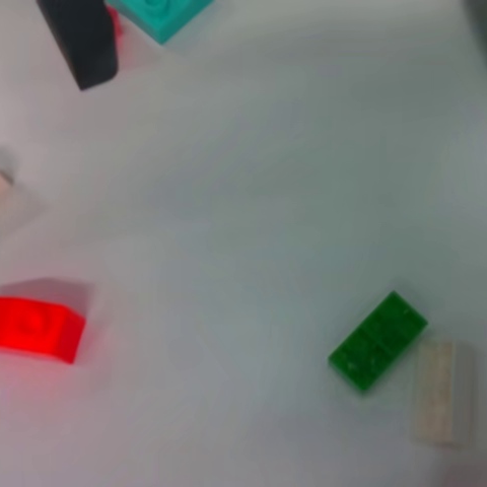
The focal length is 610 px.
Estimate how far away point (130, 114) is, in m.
0.231
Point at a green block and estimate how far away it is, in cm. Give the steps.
Pixel: (380, 339)
Edges: (345, 376), (411, 307)
Size in pixels = sqrt((411 - 345)^2 + (376 - 307)^2) = 95 px
Physical size: about 3.2 cm
Depth = focal length * physical size / size in pixels = 610 * 3.2 / 95 = 20.5 cm
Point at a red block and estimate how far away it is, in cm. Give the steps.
Pixel: (36, 327)
Edges: (32, 352), (43, 302)
Size in pixels = sqrt((43 - 32)^2 + (352 - 302)^2) = 51 px
Physical size: about 1.5 cm
Depth = focal length * physical size / size in pixels = 610 * 1.5 / 51 = 17.9 cm
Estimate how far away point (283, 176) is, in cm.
22.6
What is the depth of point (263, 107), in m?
0.234
